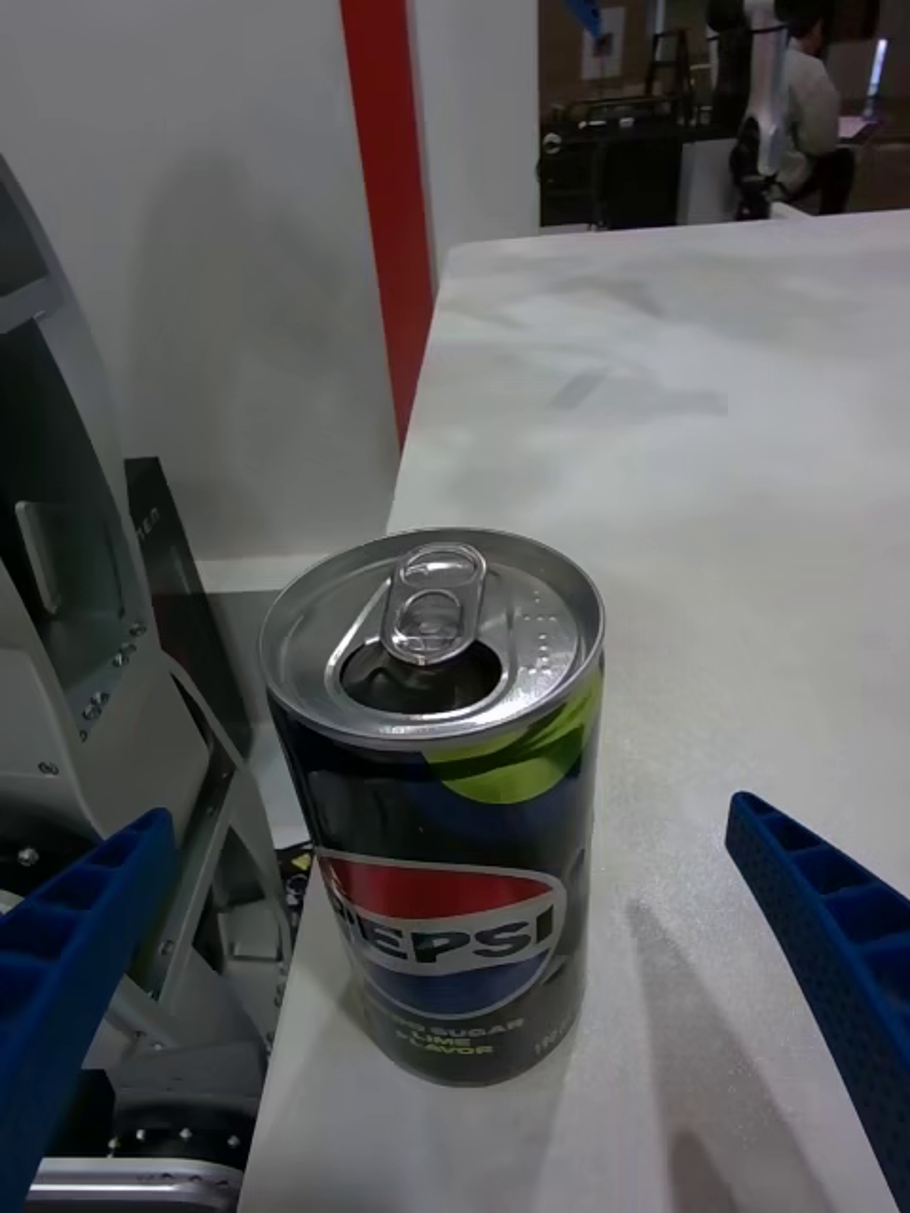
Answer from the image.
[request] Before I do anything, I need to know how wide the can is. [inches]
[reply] It's about 1.8 inches across.
